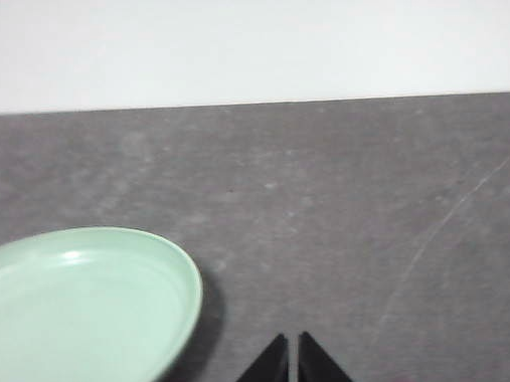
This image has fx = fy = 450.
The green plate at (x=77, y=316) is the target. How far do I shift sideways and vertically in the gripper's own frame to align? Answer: left 14.9 centimetres, then down 9.2 centimetres
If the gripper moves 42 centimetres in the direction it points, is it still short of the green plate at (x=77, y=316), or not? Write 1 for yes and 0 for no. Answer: 0
